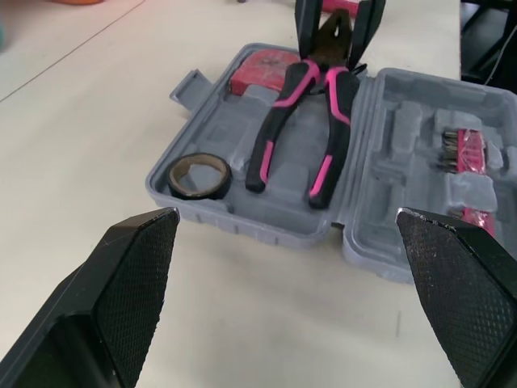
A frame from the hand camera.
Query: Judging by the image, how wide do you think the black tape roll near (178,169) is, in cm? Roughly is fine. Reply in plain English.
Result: From the image, the width of the black tape roll near (178,169) is estimated at 4cm.
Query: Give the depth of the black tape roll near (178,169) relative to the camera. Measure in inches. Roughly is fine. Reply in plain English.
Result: The distance between the lens and the black tape roll near (178,169) is 9in.
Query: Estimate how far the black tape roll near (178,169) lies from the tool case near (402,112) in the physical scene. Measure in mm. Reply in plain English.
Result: Going straight from the tool case near (402,112) to the black tape roll near (178,169) covers 180mm.
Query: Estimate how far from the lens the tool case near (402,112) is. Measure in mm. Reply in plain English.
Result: The distance between the lens and the tool case near (402,112) is 252mm.
